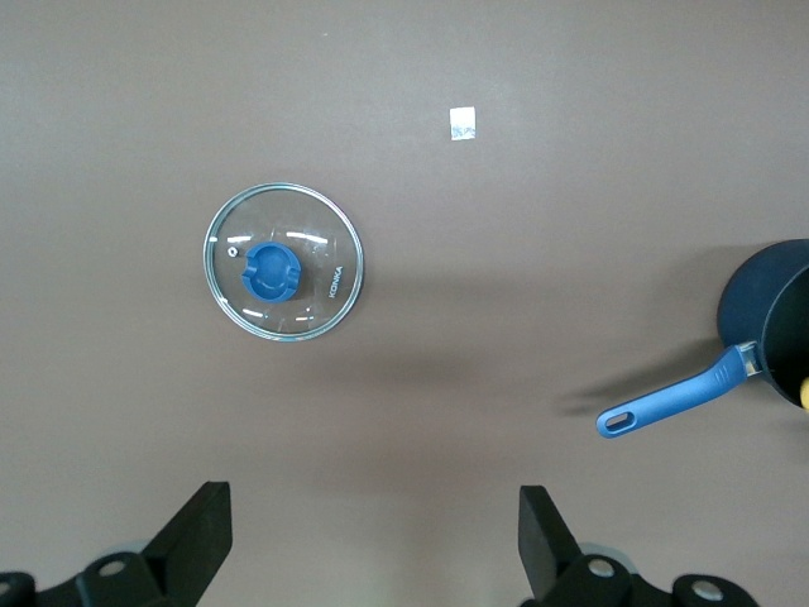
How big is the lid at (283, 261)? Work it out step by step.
Physical size ≈ 17.0 cm
Edge pixels: (226, 204), (340, 319)
Size in the image = √((340 - 226)² + (319 - 204)²) = 162 px
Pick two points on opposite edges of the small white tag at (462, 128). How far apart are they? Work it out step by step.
Physical size ≈ 3.1 cm
Edge pixels: (461, 108), (464, 140)
Size in the image = √((464 - 461)² + (140 - 108)²) = 32 px
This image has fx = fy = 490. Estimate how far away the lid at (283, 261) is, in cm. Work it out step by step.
Distance from the camera = focal length · physical size / size in the image = 490 · 17.0 / 162 = 51.4 cm
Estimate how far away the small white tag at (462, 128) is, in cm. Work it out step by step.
Distance from the camera = focal length · physical size / size in the image = 490 · 3.1 / 32 = 47.5 cm
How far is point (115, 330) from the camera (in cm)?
55.4
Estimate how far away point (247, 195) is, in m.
0.510
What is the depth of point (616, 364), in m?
0.559
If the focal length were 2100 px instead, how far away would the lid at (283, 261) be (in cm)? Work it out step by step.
Distance from the camera = focal length · physical size / size in the image = 2100 · 17.0 / 162 = 220.4 cm
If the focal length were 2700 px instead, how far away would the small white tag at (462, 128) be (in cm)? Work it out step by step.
Distance from the camera = focal length · physical size / size in the image = 2700 · 3.1 / 32 = 261.6 cm
